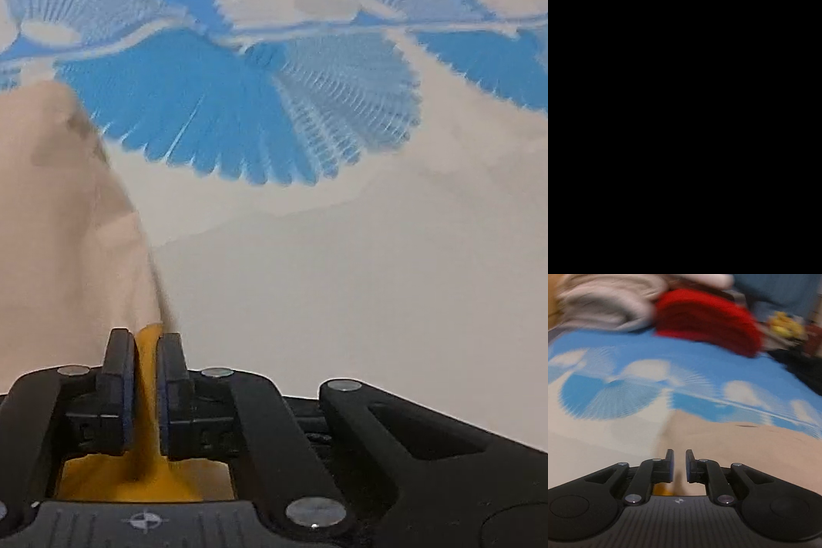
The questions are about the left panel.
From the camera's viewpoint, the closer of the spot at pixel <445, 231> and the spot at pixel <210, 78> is the spot at pixel <445, 231>.
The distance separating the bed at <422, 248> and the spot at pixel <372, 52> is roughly one hundred ninety-six millimetres.
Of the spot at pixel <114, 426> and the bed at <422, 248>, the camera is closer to the spot at pixel <114, 426>.
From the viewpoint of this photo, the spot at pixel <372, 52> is four hundred fourteen millimetres away.
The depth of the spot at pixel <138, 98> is three hundred twenty-eight millimetres.
